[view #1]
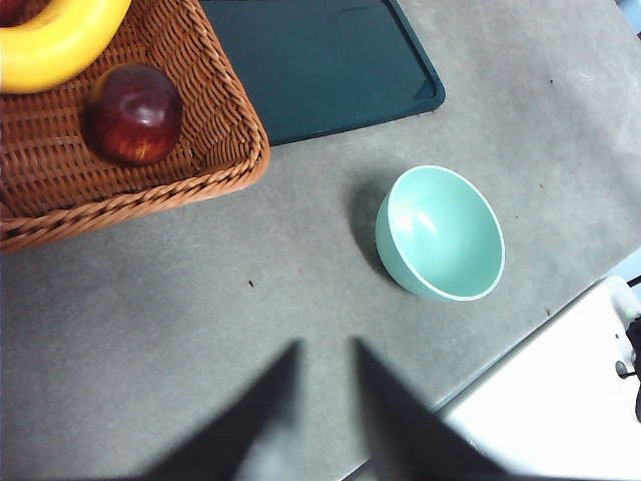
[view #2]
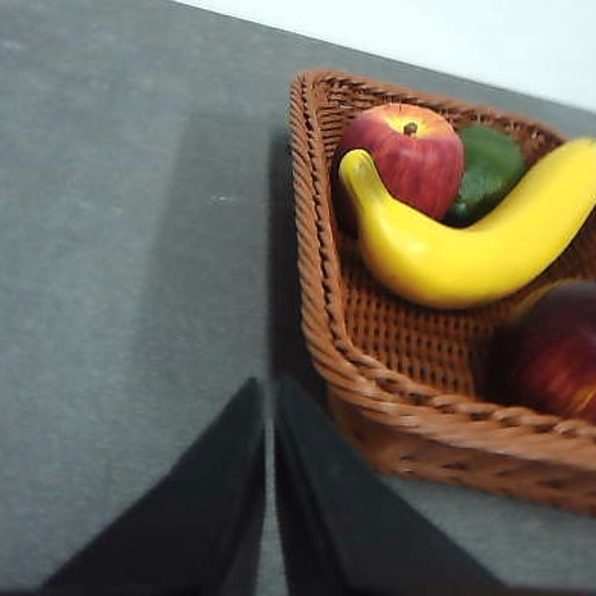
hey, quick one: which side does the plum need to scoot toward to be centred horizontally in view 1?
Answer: Right
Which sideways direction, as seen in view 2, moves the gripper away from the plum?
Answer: Left
